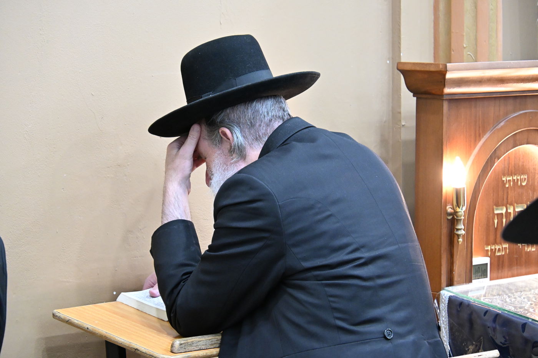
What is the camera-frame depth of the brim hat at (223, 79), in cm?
472.9
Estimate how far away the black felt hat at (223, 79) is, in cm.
472.9
